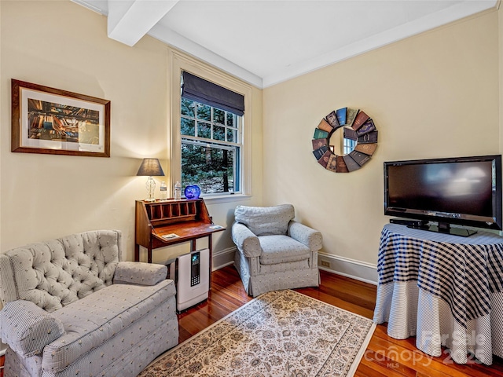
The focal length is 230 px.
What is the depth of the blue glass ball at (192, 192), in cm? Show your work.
Edge pixels: (183, 192), (201, 192)
True span ≈ 20.5 cm
Span in the image = 201 - 183 = 18 px
Depth = focal length × true span / span in the image = 230 × 20.5 / 18 = 261.9 cm
